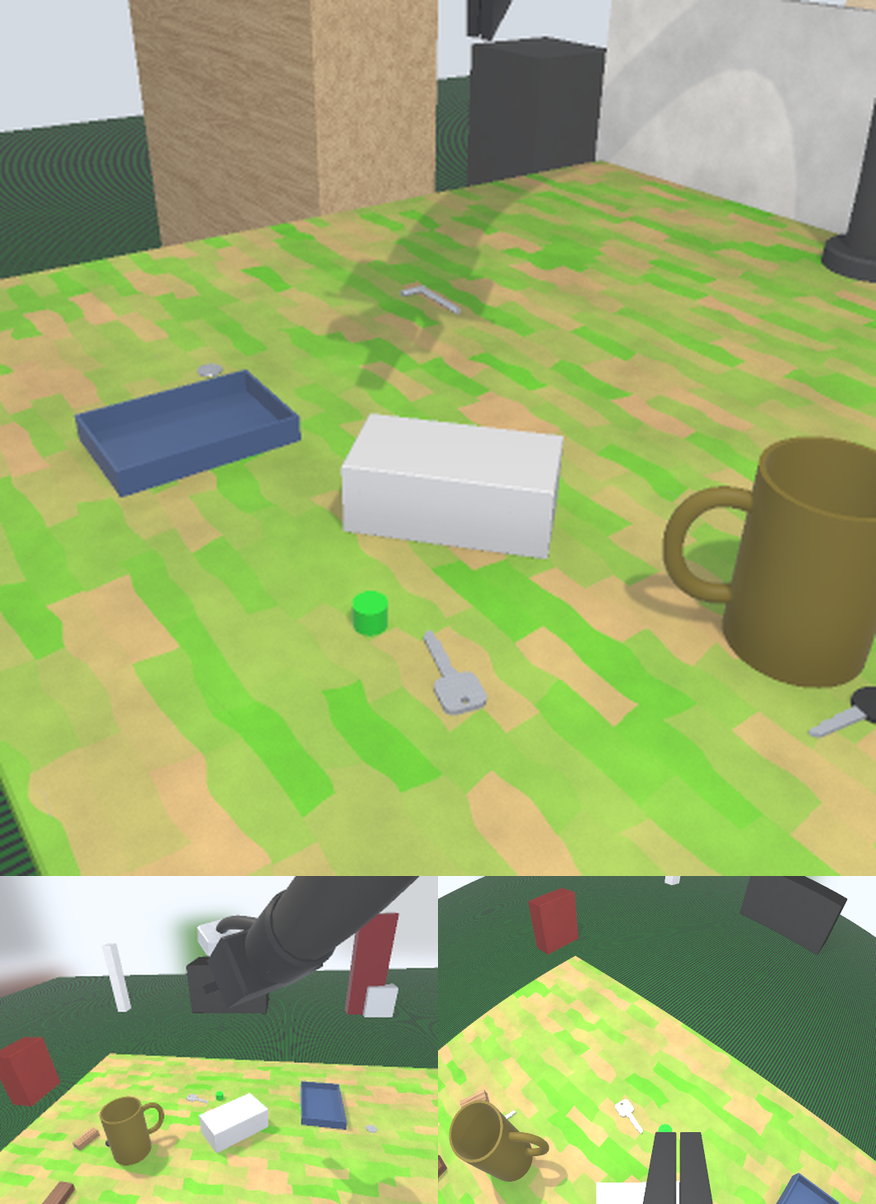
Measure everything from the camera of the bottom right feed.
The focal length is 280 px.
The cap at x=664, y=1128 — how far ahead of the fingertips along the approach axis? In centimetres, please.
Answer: That'd be 22.1 centimetres.
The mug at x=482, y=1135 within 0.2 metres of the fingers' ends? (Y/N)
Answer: N
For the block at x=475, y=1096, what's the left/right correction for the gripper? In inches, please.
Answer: Estimate: 11.5 inches left.
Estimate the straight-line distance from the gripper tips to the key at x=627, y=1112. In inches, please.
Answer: The gap is 11.7 inches.
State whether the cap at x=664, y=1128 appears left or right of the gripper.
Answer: Easy: left.
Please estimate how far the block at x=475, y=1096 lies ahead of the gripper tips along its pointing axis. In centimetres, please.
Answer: Approximately 21.7 centimetres.
